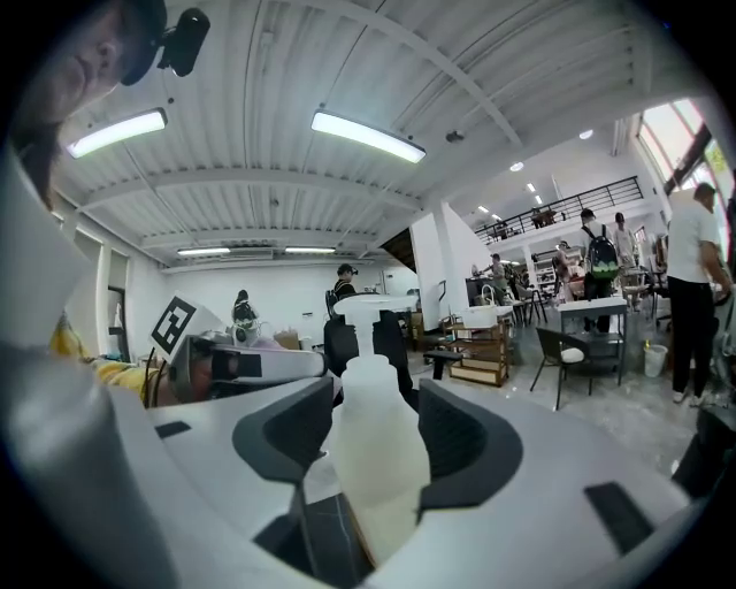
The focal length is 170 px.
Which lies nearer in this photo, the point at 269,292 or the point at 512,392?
the point at 512,392

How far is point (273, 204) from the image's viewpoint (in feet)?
8.304

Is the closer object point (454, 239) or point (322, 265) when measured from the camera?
point (454, 239)

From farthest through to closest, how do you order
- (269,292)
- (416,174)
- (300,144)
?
(269,292), (416,174), (300,144)

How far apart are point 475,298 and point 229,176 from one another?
4181 mm

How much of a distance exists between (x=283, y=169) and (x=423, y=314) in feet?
11.201

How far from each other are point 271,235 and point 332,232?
4.631ft

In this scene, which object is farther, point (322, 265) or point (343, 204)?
point (322, 265)

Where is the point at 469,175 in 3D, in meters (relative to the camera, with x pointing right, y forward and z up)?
(1.475, 2.099, 1.818)

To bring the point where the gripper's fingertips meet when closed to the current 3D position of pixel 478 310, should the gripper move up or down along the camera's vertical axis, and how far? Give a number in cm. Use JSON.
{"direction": "down", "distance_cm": 9.8}

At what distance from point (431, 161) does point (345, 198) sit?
5.062 feet

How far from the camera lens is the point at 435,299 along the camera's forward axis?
350.0 centimetres

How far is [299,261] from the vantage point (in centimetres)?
467.0

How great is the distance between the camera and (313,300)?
4.981 meters

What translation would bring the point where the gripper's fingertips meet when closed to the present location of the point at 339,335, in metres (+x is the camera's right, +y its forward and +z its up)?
(-0.178, 0.873, -0.175)

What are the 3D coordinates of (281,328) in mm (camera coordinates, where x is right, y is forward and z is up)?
(-2560, 4535, -918)

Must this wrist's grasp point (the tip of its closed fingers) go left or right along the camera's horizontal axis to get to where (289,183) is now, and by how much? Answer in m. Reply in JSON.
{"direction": "left", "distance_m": 1.086}

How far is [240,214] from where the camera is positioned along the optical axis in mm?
2551

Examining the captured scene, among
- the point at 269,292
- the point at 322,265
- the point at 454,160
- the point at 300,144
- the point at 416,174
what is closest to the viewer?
the point at 300,144

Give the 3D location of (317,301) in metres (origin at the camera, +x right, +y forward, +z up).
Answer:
(-1.607, 5.043, -0.180)

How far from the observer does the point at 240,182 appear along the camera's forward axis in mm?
1652

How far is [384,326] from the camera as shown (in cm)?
115.0

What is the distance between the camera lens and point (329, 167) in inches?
79.19

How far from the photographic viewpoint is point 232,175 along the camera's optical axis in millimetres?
1556

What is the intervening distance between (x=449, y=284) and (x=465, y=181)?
165.9 cm

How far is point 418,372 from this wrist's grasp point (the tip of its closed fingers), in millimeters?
2683

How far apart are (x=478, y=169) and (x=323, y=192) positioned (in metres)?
2.432
